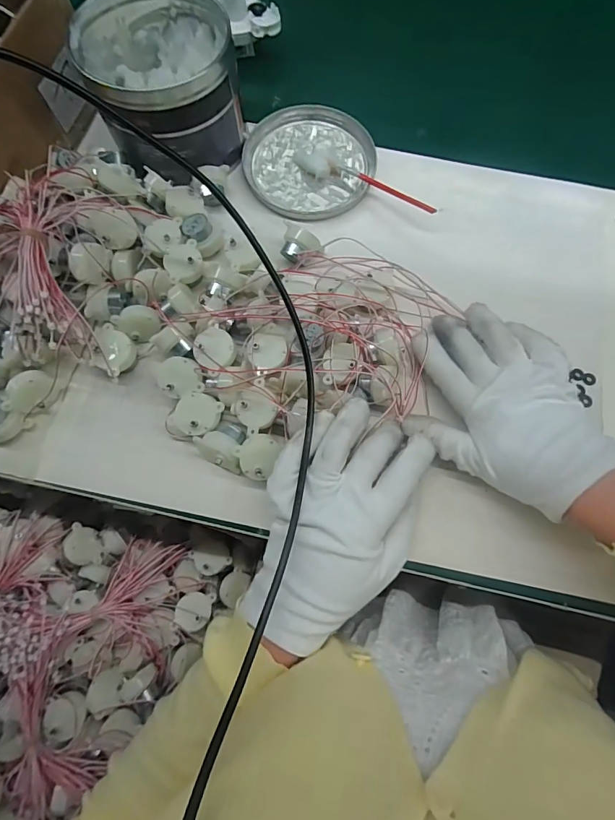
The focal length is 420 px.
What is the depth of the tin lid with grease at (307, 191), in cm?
42.3
